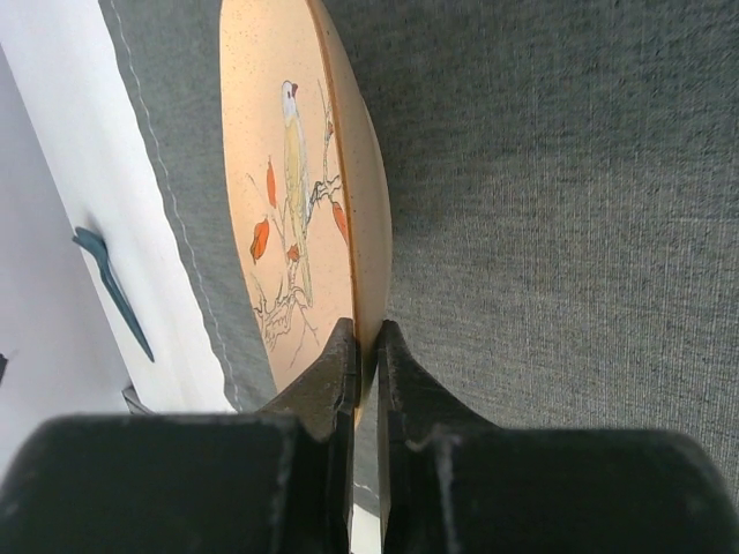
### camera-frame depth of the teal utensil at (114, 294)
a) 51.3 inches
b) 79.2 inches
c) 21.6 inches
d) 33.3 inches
c) 21.6 inches

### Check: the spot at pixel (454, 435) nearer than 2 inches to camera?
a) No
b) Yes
b) Yes

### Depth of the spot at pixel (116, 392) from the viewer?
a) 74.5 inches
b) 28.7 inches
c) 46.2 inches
b) 28.7 inches

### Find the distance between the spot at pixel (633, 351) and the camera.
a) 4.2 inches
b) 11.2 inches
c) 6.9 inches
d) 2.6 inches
c) 6.9 inches

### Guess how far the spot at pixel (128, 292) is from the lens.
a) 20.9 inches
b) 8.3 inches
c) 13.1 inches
a) 20.9 inches

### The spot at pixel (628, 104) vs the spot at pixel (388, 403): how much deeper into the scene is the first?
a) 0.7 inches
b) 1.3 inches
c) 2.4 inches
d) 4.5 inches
c) 2.4 inches

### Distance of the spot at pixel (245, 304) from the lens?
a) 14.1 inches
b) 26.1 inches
a) 14.1 inches

